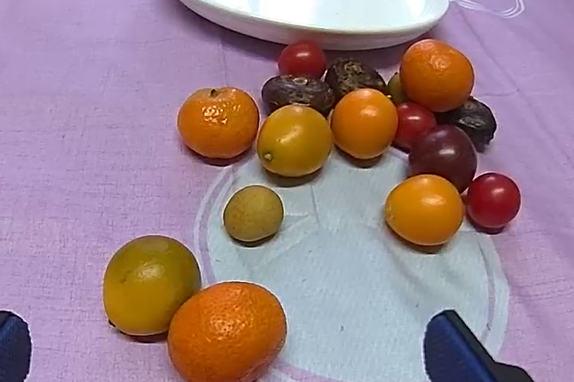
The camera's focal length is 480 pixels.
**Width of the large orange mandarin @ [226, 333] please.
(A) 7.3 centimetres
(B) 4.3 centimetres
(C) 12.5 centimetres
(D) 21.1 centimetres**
B

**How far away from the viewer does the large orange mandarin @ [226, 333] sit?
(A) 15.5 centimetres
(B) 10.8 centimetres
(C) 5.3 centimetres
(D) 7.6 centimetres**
A

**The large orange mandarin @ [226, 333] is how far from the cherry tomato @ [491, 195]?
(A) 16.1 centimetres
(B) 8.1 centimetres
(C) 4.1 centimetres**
A

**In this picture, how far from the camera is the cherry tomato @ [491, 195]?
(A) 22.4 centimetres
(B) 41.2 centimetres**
A

